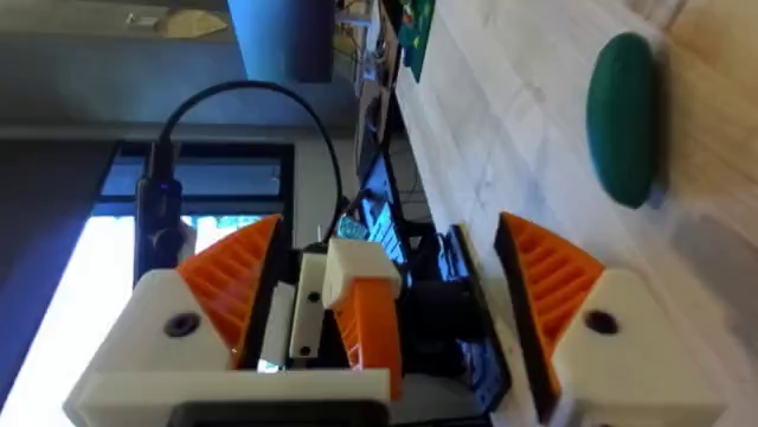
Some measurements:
Give me a length estimate for the dark teal vegetable.
Answer:
3.6 inches
